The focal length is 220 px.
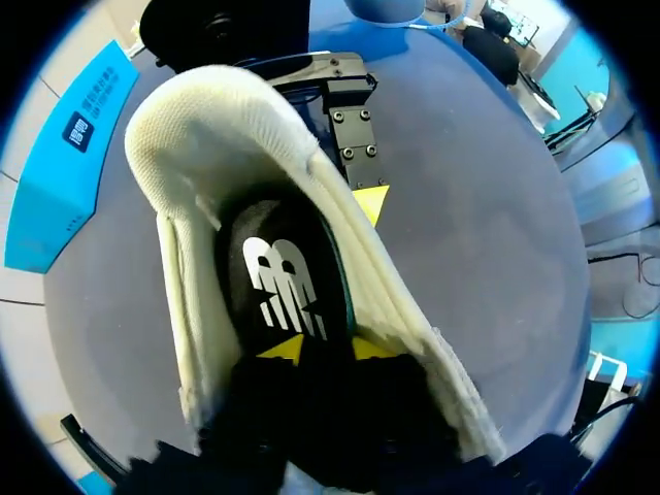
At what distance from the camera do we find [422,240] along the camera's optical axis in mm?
147

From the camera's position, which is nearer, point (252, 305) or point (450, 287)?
point (252, 305)

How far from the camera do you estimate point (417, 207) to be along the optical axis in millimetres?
151

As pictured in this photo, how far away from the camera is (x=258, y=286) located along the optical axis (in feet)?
0.360

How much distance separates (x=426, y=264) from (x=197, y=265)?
0.456 feet

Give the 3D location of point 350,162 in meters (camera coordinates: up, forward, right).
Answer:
(0.042, 0.095, 0.010)

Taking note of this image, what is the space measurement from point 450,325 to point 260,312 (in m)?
0.131

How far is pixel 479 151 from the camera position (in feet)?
0.533

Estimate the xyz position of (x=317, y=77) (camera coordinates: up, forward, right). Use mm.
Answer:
(81, 77, -5)

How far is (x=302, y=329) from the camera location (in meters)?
0.110

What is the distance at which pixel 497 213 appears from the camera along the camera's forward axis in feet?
0.498

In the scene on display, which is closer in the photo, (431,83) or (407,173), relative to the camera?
(407,173)

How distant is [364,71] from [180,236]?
0.109 m

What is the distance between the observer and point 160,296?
13.7cm

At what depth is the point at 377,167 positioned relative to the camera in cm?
9.7

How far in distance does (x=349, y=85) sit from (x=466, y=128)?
0.552 feet
